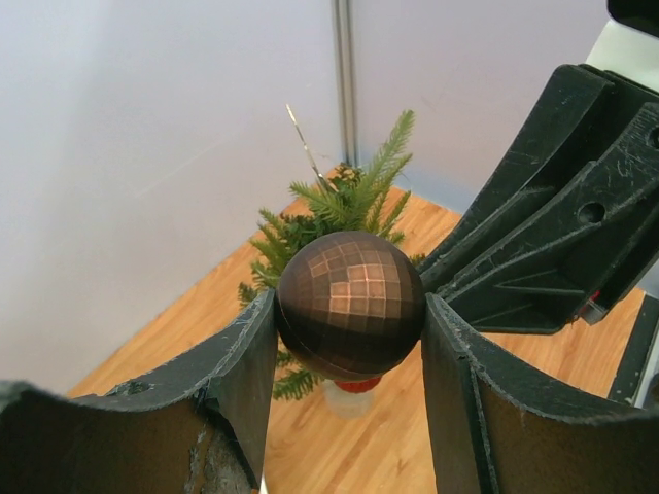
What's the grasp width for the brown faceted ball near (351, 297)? About 4.2 cm, judging by the image.
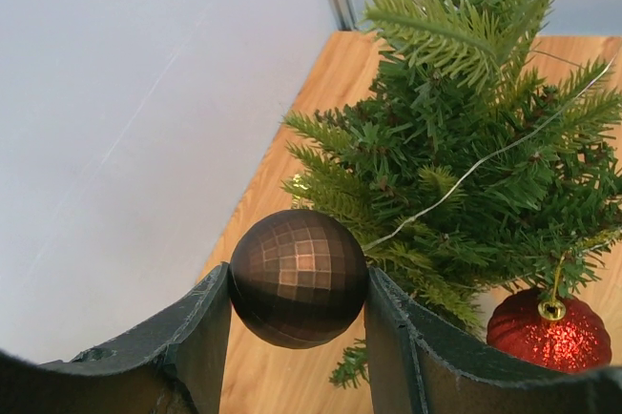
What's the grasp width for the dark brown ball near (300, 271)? About 4.4 cm, judging by the image.
